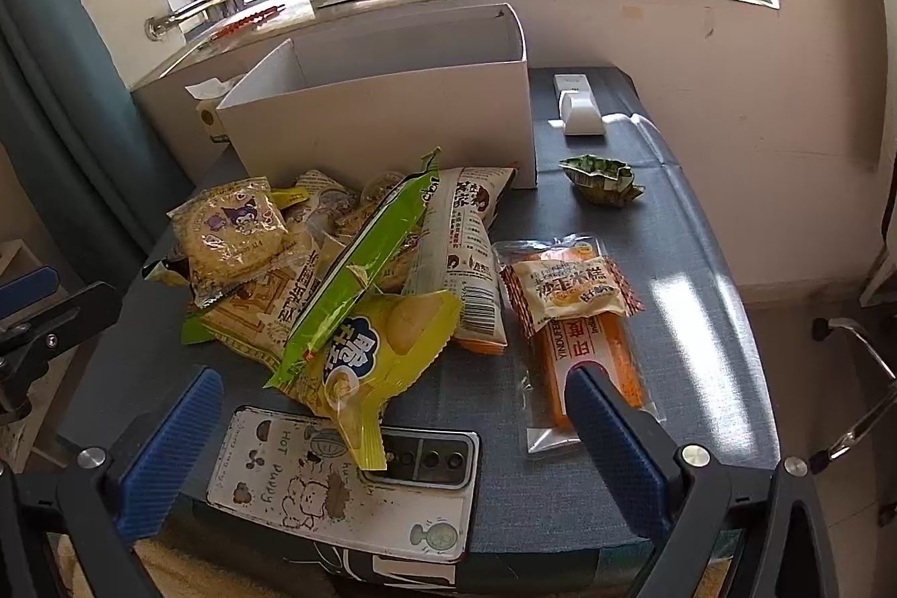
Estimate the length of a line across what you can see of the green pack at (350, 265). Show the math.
Physical span ~ 2.0 cm
Edges: (339, 257), (371, 282)
Span in the image = sqrt((371 - 339)**2 + (282 - 257)**2) = 41 px
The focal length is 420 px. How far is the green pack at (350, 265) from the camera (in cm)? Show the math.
Distance from the camera = focal length * physical span / span in the image = 420 * 2.0 / 41 = 20.5 cm
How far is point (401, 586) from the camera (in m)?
0.19
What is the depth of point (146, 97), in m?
0.69
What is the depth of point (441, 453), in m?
0.20
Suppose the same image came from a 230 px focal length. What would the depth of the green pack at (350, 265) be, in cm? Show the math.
Distance from the camera = focal length * physical span / span in the image = 230 * 2.0 / 41 = 11.2 cm
